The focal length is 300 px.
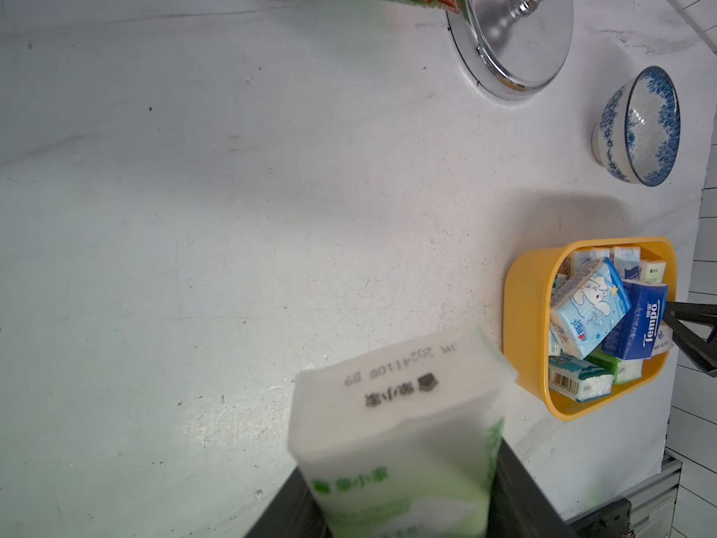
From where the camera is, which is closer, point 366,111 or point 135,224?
point 135,224

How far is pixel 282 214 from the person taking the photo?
0.228 meters

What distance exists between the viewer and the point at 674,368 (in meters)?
0.483

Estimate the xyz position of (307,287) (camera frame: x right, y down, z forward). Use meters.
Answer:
(-0.037, 0.013, 0.238)

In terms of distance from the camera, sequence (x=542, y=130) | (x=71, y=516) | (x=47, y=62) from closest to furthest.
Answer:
(x=47, y=62) → (x=71, y=516) → (x=542, y=130)

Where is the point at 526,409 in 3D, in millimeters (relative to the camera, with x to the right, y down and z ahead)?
(204, 159, 341)

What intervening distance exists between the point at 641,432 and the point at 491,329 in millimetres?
422

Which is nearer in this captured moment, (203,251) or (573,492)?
(203,251)

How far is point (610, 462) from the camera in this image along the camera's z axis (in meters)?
0.423

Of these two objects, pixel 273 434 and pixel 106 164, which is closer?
pixel 106 164

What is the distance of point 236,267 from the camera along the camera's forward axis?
8.74 inches

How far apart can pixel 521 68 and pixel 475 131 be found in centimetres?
6.4

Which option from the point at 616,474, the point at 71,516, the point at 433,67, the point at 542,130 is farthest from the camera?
the point at 616,474

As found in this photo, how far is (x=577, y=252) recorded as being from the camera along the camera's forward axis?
0.272 meters

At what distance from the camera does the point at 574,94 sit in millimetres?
316

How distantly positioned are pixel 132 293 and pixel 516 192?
13.01 inches

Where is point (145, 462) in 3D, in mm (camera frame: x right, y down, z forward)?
(-135, 117, 216)

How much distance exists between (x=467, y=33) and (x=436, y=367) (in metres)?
0.290

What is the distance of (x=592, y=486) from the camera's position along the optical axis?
411 mm

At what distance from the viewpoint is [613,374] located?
0.914 ft

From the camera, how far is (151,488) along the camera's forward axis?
0.718 feet

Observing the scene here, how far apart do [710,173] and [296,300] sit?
30.31 inches

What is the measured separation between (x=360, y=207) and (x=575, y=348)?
0.231 metres
